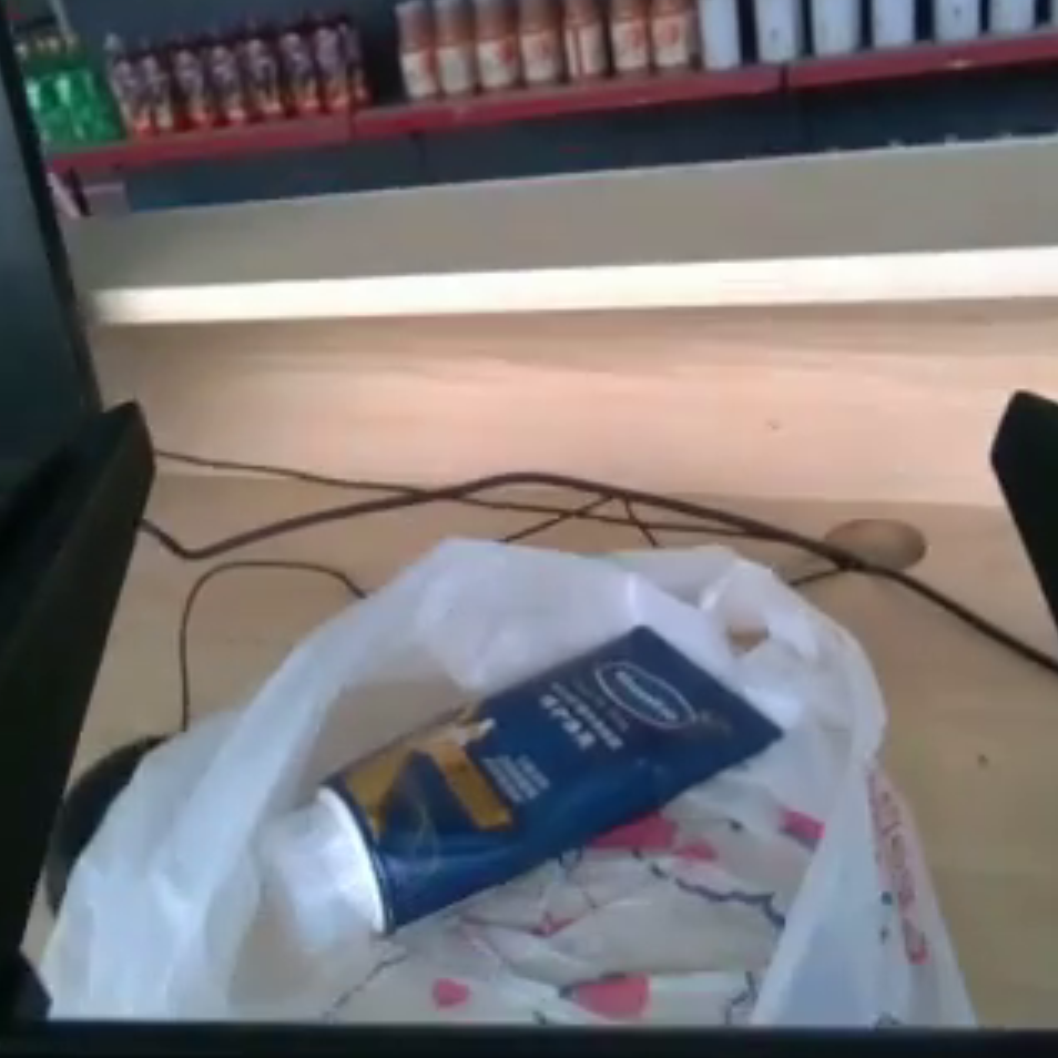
the tube seen at x=540, y=763 span across	6.8cm
depth to the tube seen at x=540, y=763	41.8cm
true distance the bag seen at x=613, y=939 to the tube seen at x=540, y=763	6.8cm
